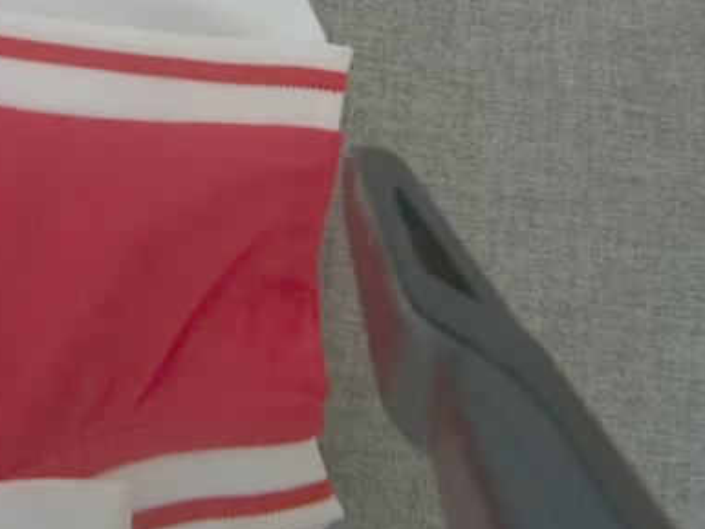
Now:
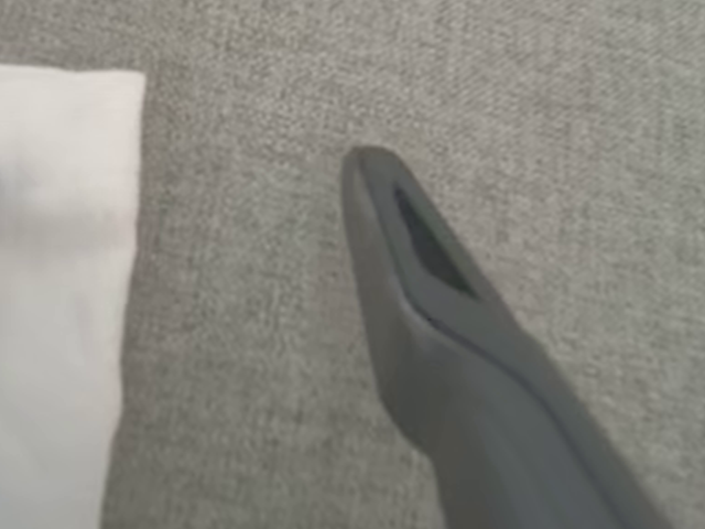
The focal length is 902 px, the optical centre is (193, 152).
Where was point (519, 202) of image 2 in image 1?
out of view
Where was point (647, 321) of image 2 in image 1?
out of view
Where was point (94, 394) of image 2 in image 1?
out of view
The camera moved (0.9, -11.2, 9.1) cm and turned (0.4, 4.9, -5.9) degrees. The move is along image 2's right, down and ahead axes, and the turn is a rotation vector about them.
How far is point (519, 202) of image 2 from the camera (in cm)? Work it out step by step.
Match in image 1: out of view, so can't triangulate
Depth by eye ≈ 11.4 cm
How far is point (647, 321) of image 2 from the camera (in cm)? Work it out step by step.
Match in image 1: out of view, so can't triangulate
Depth by eye ≈ 11.3 cm
